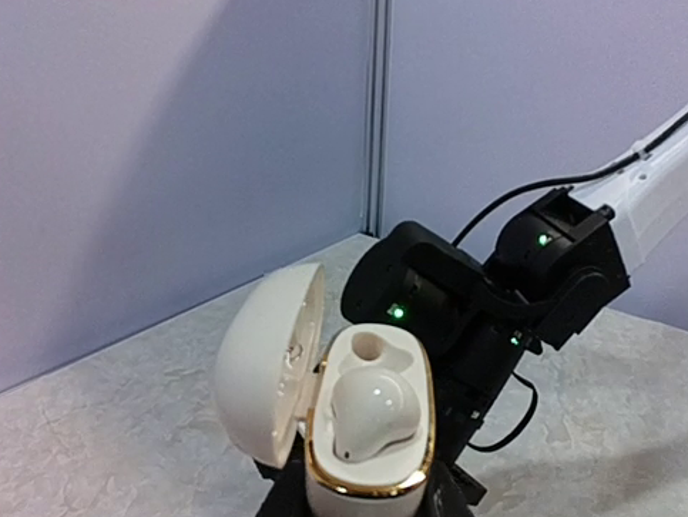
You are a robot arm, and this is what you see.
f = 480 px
Where along the depth axis is the spot at (573, 396), counting from the camera, in centimeters? Number only. 51.2
Which of these is closer to the viewer: the spot at (423, 251) or the spot at (60, 430)? spot at (423, 251)
I'm trying to tell which is farther from the camera, the spot at (14, 242) or the spot at (408, 208). spot at (408, 208)
Along the viewing direction, how far away is the spot at (305, 386), in centimeters? Number only. 9.2
